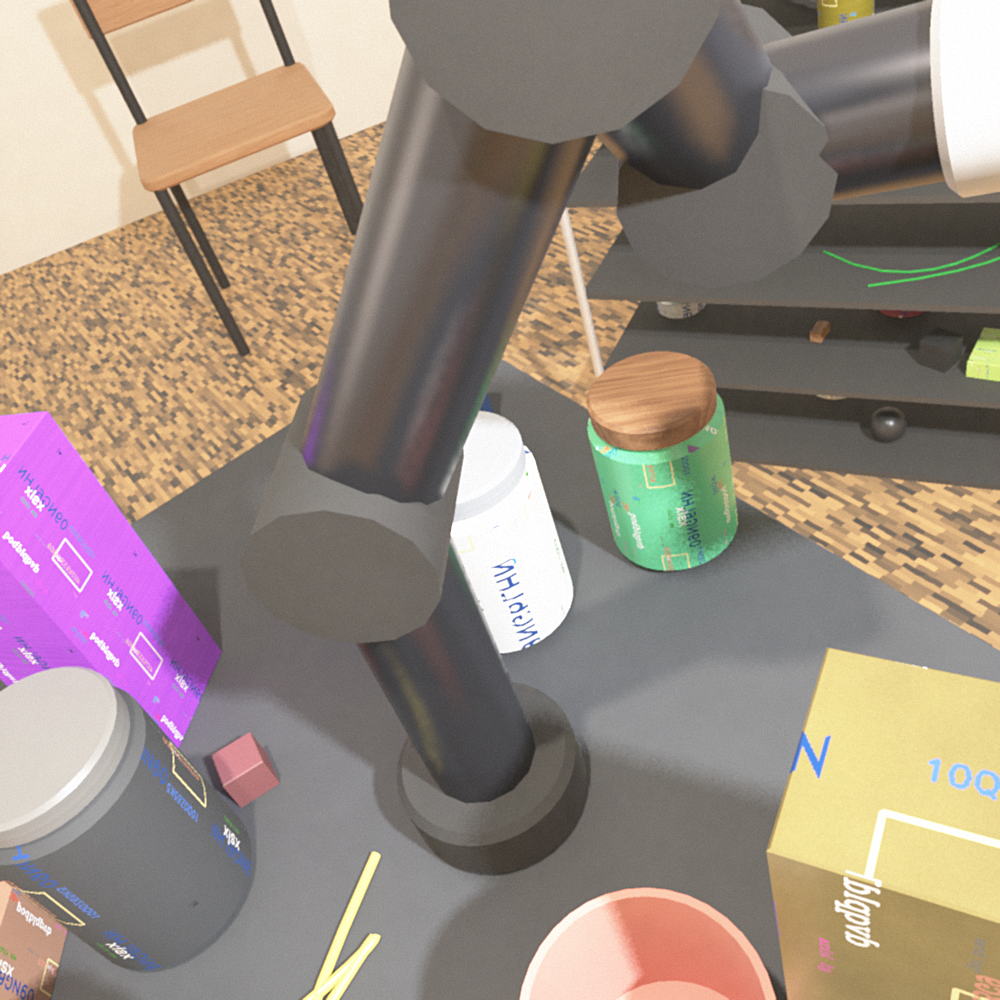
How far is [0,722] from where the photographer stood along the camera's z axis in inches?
16.11

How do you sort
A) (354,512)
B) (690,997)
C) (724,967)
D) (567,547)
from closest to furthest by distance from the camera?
(354,512) < (724,967) < (690,997) < (567,547)

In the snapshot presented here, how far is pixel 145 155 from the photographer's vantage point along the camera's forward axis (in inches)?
84.73

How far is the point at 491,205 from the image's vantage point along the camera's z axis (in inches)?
9.22

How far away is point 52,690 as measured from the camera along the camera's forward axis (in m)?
0.415

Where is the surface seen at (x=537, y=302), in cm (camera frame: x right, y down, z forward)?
(8.4, -44.2, 218.4)

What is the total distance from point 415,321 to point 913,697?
0.160 meters

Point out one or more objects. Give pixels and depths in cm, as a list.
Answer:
- jar (113, 822): 39.1 cm

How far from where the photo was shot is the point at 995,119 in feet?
0.843

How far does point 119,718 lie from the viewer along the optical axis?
40.0 centimetres

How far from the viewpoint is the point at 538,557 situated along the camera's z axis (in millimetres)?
501

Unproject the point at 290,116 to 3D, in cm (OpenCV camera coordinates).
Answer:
(-44.9, -82.3, 209.6)

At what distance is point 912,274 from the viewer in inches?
53.83

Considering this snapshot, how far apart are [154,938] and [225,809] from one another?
0.063m

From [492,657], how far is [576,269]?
47.01 inches

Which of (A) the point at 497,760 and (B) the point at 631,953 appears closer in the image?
(B) the point at 631,953

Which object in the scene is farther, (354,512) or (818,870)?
(354,512)

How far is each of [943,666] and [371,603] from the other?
0.294 meters
